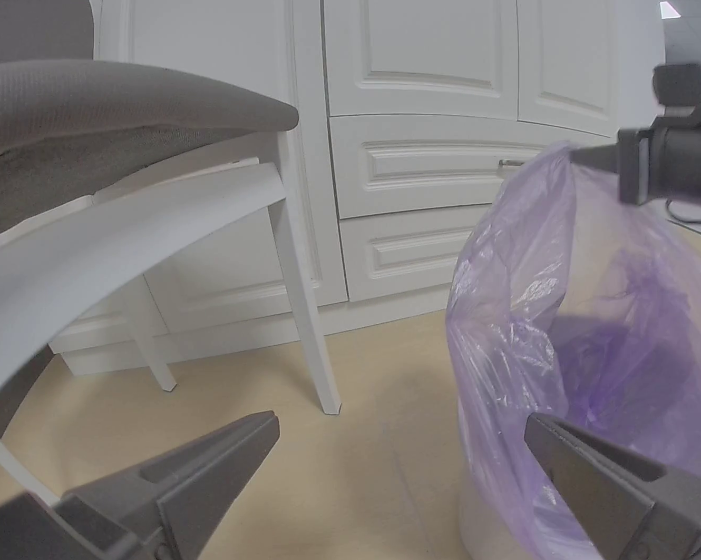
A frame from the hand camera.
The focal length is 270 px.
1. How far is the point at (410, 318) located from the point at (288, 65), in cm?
58.0 centimeters
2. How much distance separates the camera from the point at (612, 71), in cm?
40.8 centimeters
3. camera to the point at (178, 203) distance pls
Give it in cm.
14.8 centimeters
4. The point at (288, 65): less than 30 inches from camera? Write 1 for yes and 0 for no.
1
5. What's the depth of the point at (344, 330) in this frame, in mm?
636 millimeters
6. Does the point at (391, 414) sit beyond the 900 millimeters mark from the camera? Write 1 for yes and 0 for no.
0
